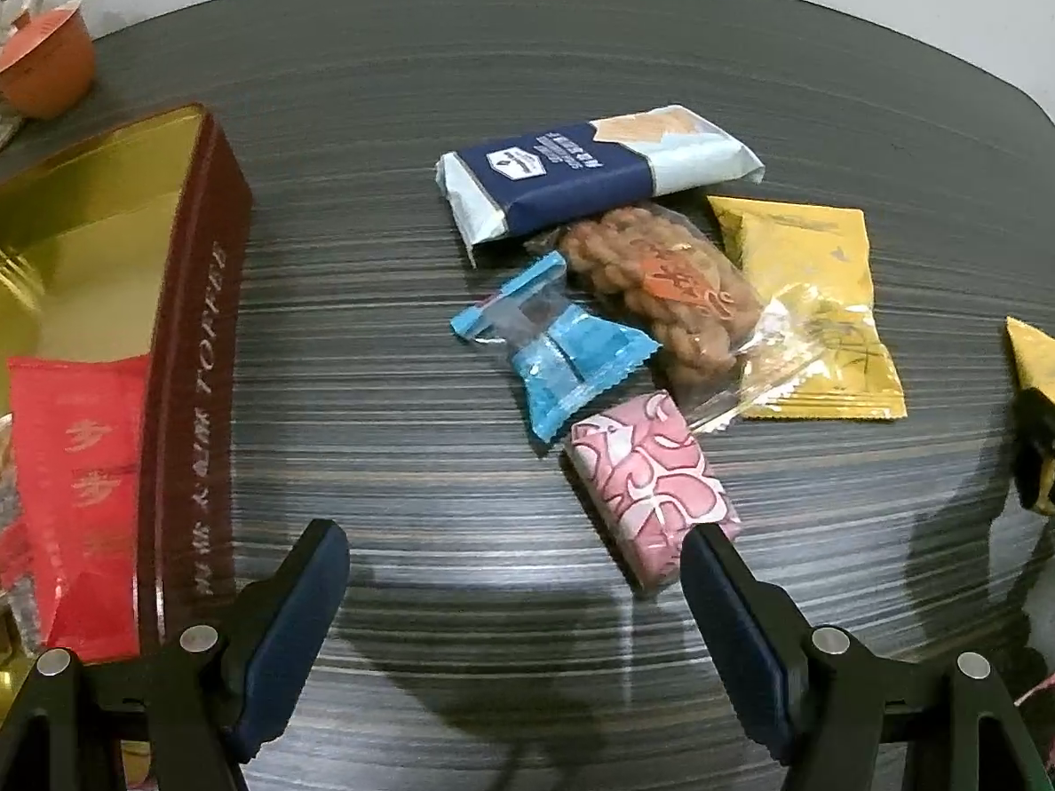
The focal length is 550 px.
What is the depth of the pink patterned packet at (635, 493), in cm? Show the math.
True size: about 3.3 cm
Edge pixels: (599, 514), (703, 456)
Size in the image = sqrt((703 - 599)^2 + (514 - 456)^2) = 119 px
Depth = focal length * true size / size in the image = 550 * 3.3 / 119 = 15.3 cm
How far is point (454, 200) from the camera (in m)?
0.194
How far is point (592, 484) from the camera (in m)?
0.147
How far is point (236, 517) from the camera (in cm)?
15.9
